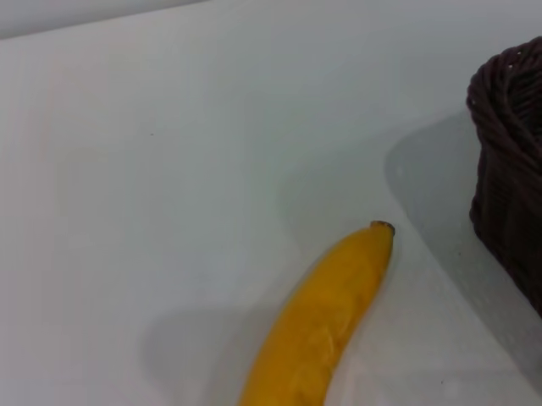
### Of the two, point x=110, y=92 and point x=490, y=222, which is closest to the camera? Reply in plain English.
In the comparison between point x=110, y=92 and point x=490, y=222, the closer to the camera is point x=490, y=222.

### what is distance between point x=110, y=92 and point x=442, y=232
I need it in mm. Reply in plain English.
Between point x=110, y=92 and point x=442, y=232, the distance is 249 mm.

### What's the depth of point x=442, y=232 in this frame in mm? Reply in plain English.
The distance from the camera to point x=442, y=232 is 315 mm.

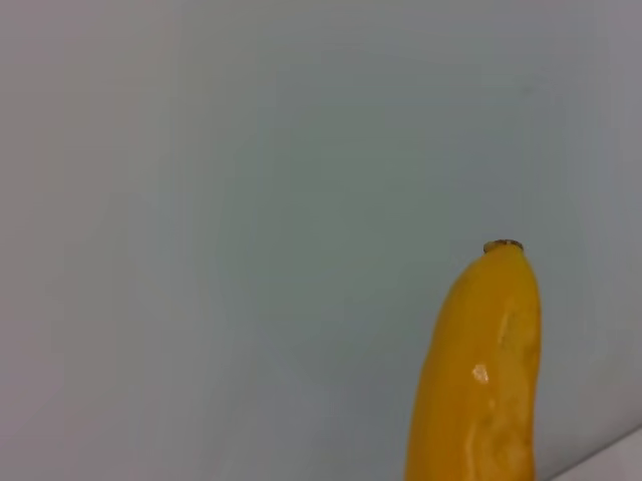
### what is distance between point x=505, y=39 and point x=573, y=175
I need it in mm. Reply in plain English.
Between point x=505, y=39 and point x=573, y=175, the distance is 108 mm.

### What's the depth of point x=556, y=182 in this frame in mm? Reply in plain English.
The distance from the camera to point x=556, y=182 is 422 mm.

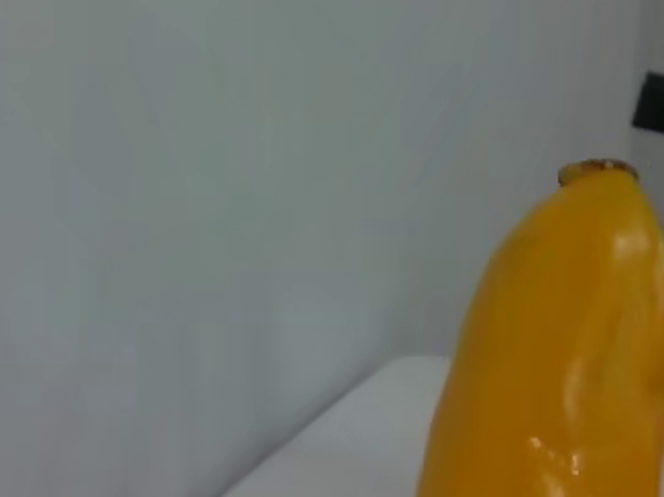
### what is distance between point x=365, y=461 and point x=225, y=337
I need it in mm. Reply in plain English.
Between point x=365, y=461 and point x=225, y=337, the distance is 114 mm.

### What's the depth of point x=159, y=233 in this frame in mm? Reply in plain English.
The distance from the camera to point x=159, y=233 is 574 mm.

